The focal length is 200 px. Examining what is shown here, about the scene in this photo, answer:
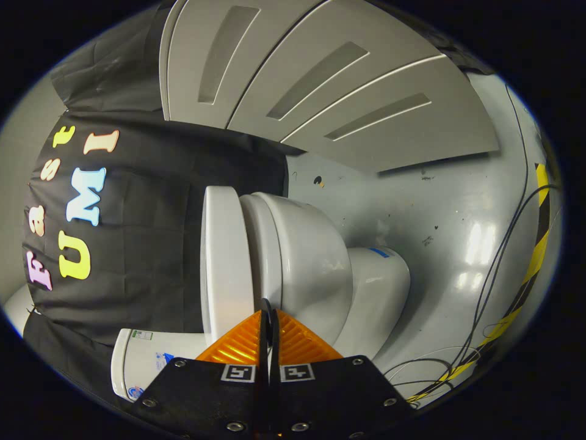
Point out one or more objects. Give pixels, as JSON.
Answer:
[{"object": "pedestal", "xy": [381, 287]}, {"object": "tank", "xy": [140, 363]}, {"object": "white panelled wall", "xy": [316, 79]}, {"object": "yellow-and-black tape strip", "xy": [536, 256]}, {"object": "glossy grey floor", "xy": [445, 232]}]

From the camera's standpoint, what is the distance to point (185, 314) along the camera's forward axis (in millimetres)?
859

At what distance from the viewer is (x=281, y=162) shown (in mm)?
1215

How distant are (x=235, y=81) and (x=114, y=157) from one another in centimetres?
117.1

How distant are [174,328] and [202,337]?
60.6 centimetres

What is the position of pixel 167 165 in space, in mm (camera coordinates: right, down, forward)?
(-694, -360, 927)

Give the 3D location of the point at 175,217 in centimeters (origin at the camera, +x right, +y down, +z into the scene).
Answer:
(-61.4, -2.2, 92.3)

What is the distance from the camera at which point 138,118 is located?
2.441ft

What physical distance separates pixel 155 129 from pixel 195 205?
63.1 cm

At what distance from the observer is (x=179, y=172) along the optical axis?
3.127ft

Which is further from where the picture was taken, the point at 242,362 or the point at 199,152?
the point at 199,152

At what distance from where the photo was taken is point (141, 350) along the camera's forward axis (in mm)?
292

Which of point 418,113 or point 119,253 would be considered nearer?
point 418,113

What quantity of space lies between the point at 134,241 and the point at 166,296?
0.386 meters

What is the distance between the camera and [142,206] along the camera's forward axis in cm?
85.1

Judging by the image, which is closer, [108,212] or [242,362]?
[242,362]

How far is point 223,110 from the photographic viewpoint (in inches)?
10.15

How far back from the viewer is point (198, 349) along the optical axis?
38.9 cm
